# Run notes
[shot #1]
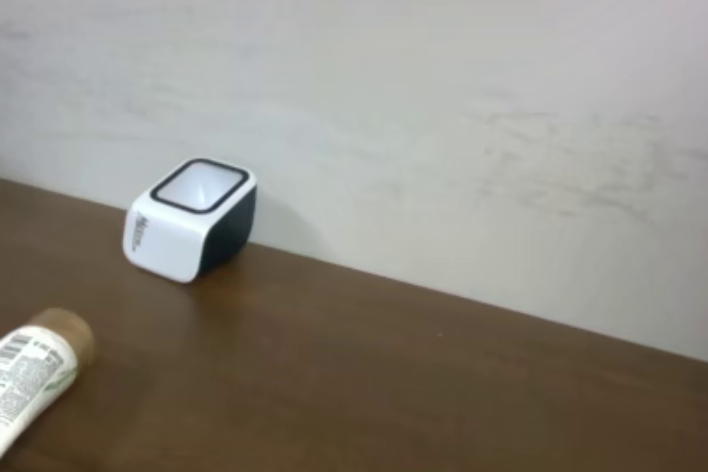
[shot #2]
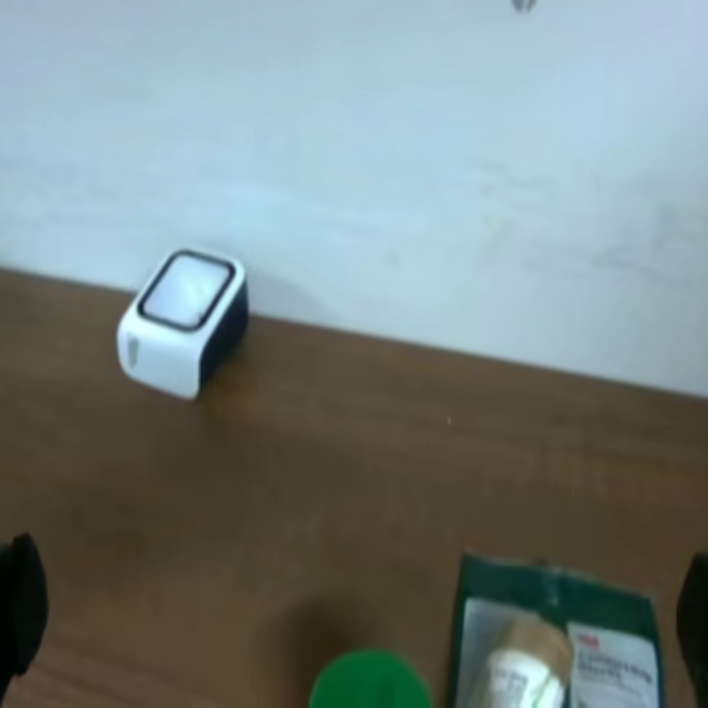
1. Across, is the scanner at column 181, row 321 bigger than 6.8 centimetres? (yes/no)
Yes
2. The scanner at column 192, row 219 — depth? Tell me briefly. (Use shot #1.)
Maybe 53.0 centimetres.
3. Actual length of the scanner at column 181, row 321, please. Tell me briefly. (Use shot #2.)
Looks like 14.9 centimetres.
